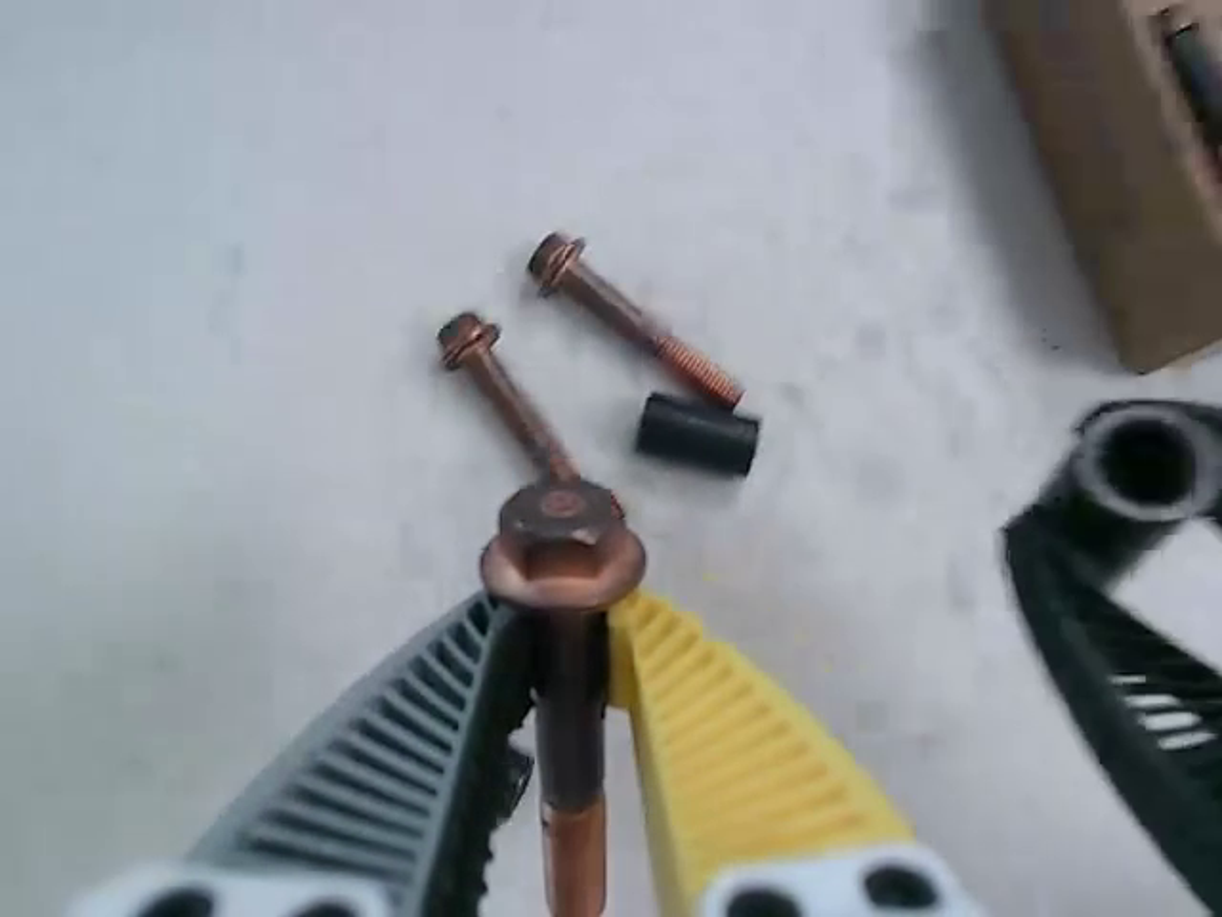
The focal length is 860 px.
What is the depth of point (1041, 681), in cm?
23.5
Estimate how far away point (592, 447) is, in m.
0.253
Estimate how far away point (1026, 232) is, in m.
0.257
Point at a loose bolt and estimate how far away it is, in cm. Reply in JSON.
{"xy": [501, 383], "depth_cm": 25.3}
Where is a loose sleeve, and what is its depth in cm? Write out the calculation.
Location: (697, 432)
Edge pixels: (641, 420), (755, 450)
Size in pixels = √((755 - 641)² + (450 - 420)²) = 118 px
Actual size ≈ 3.3 cm
Depth = focal length × actual size / size in pixels = 860 × 3.3 / 118 = 24.1 cm
